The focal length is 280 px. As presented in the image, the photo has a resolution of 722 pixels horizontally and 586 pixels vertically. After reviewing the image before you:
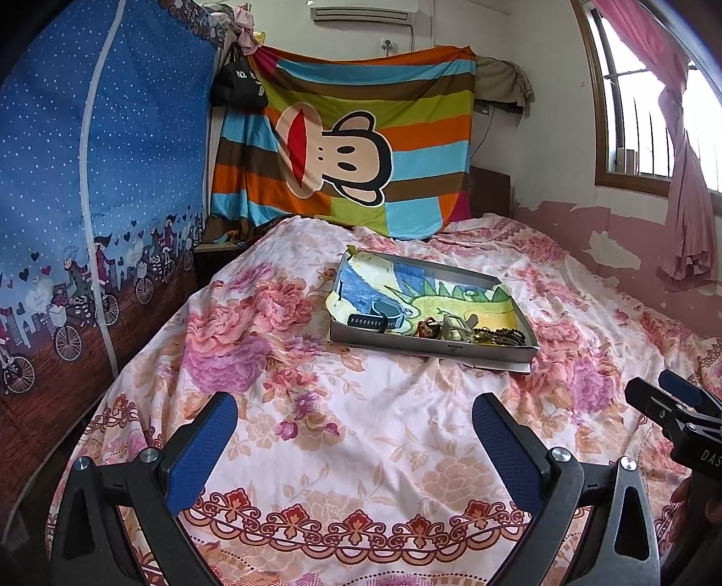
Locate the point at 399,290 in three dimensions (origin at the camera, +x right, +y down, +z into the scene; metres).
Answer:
(0.074, -0.005, 0.545)

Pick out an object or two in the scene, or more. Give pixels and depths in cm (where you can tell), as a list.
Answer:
- shallow grey tray (429, 351): 39.9 cm
- red-corded bracelet (429, 328)
- dark watch (376, 320): 37.2 cm
- blue dotted fabric wardrobe (98, 188)
- striped monkey blanket (346, 147): 153.7 cm
- dark beaded bracelet (509, 336)

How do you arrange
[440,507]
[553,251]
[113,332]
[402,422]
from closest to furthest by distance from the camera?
[440,507]
[402,422]
[113,332]
[553,251]

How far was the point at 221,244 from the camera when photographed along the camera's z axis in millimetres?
1201

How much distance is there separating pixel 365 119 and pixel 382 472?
5.935 feet

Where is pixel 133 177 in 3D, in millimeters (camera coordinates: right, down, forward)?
(-700, -379, 613)

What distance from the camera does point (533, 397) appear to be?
0.337 m

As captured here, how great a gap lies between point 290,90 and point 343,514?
1851 mm

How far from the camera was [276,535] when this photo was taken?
0.473 ft

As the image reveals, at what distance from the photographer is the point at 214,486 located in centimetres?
17.1

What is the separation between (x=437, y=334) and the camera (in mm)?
430

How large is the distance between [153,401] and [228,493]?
0.127 m

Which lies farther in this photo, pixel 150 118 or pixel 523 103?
pixel 523 103

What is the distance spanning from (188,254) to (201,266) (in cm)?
12.5

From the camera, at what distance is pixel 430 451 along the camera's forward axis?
244 millimetres

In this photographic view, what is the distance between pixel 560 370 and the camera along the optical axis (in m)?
0.354

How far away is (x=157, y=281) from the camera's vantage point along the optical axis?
83.4 centimetres

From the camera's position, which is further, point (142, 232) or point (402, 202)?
point (402, 202)
